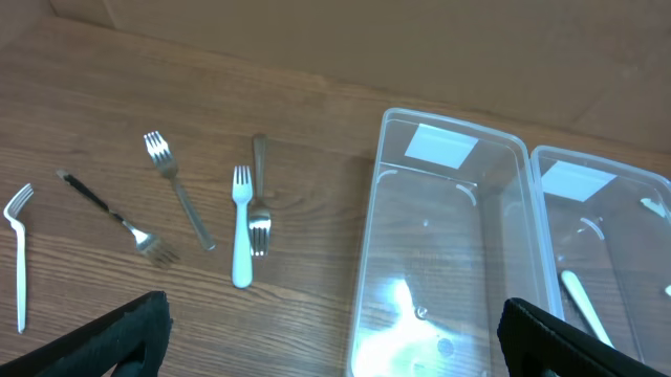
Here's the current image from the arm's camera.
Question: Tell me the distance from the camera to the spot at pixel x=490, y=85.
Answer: About 557 millimetres

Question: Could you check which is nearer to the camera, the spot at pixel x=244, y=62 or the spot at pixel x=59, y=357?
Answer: The spot at pixel x=59, y=357

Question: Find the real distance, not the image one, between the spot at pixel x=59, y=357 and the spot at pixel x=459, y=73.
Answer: About 590 millimetres

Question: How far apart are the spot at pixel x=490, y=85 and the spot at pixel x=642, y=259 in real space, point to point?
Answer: About 330 millimetres

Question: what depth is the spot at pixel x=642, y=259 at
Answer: About 466 millimetres

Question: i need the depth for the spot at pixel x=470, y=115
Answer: About 593 millimetres

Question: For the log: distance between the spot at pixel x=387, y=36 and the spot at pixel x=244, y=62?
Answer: About 245 millimetres

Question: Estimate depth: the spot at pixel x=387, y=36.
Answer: About 515 millimetres

